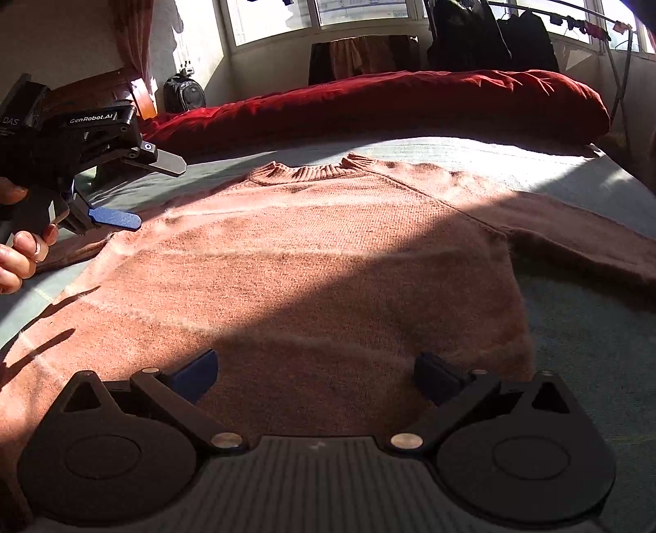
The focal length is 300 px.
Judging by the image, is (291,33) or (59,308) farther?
(291,33)

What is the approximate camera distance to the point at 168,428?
56mm

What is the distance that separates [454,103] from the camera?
0.560 m

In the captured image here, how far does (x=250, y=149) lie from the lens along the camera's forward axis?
0.719 metres

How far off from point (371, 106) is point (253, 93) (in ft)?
6.908

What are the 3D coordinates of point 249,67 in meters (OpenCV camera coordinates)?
(-0.580, -1.829, 2.098)

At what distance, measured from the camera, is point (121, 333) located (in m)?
0.211

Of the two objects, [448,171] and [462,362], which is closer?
[462,362]

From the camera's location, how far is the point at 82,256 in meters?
0.377

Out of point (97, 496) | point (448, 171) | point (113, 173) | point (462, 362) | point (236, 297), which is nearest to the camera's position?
point (97, 496)

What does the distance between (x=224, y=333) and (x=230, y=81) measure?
9.046 feet

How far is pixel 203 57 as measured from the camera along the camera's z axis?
1792 mm

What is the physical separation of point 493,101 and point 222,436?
774 millimetres

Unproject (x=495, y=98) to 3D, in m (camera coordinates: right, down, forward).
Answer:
(0.409, -0.423, 0.521)

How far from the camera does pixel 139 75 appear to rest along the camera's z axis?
1.229m

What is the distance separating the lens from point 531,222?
0.222 metres

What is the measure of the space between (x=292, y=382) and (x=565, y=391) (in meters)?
0.127

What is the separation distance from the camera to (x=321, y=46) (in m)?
1.430

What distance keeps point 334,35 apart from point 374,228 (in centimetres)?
238.6

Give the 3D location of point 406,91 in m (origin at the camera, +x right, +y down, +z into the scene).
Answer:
(0.207, -0.443, 0.590)

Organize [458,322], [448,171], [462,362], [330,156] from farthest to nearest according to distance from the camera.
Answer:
[330,156]
[448,171]
[458,322]
[462,362]

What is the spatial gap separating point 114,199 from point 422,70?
70.01 inches

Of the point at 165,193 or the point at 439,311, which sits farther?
the point at 165,193
